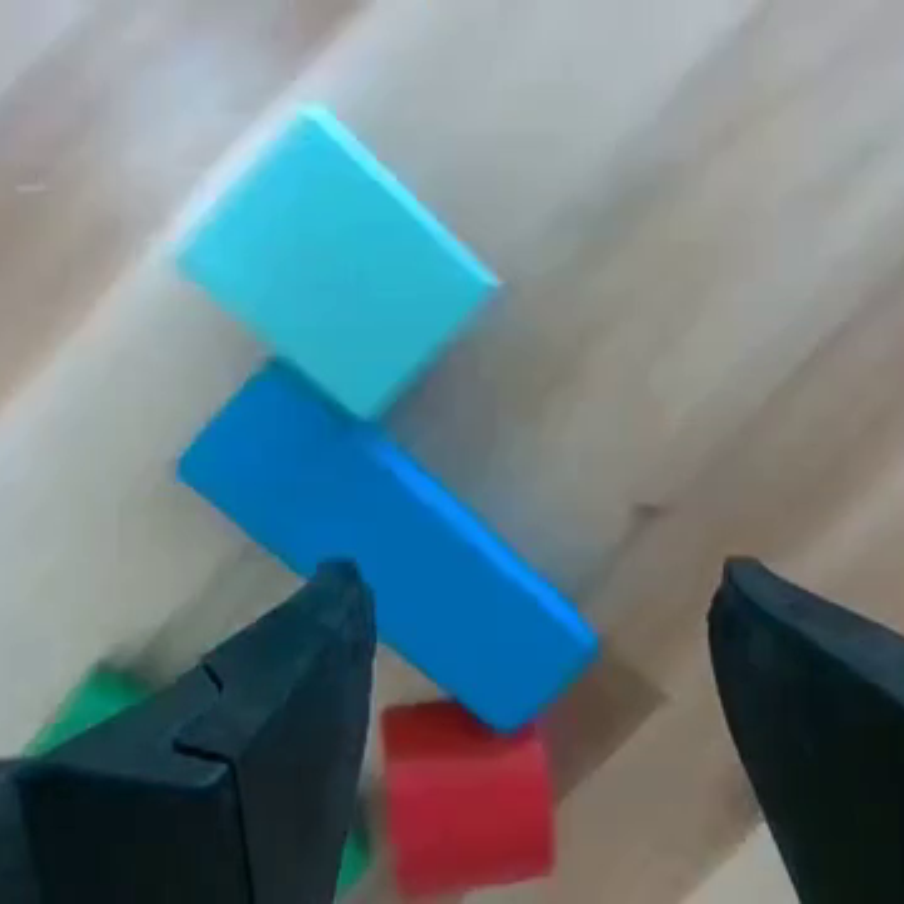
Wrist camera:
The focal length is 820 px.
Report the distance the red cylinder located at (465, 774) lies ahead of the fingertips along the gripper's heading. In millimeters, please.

About 20 millimeters

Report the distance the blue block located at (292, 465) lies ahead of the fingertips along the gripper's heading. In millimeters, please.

About 20 millimeters

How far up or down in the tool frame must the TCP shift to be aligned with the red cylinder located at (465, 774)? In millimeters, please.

Down by 47 millimeters

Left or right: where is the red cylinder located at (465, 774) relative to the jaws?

Left

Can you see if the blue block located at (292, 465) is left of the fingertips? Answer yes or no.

Yes

